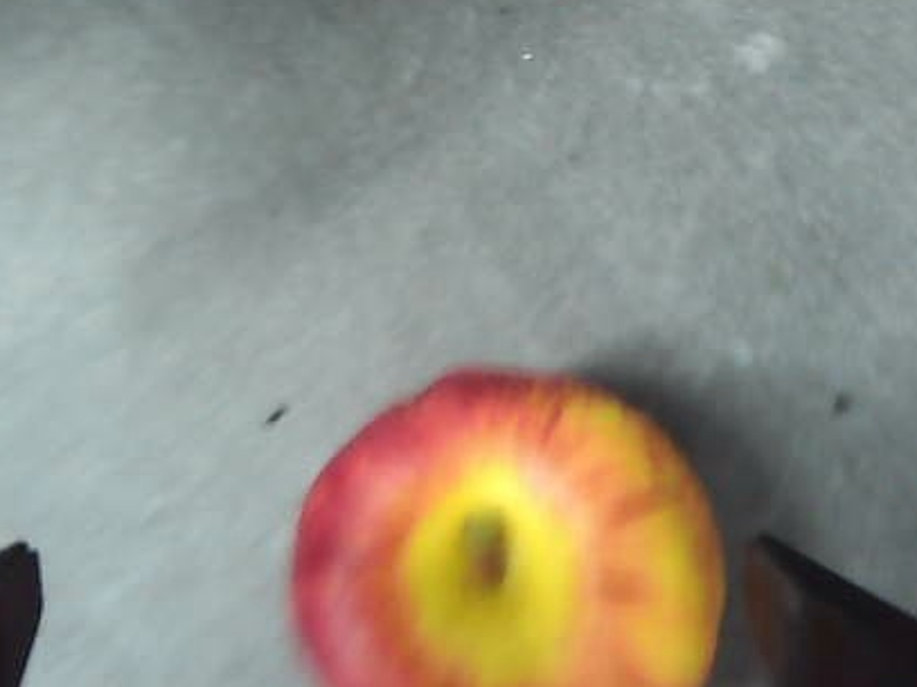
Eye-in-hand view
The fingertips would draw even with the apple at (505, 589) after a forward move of 2.8 centimetres.
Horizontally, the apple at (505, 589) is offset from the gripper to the right.
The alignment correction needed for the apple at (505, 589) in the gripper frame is 1.7 centimetres right and 2.2 centimetres down.
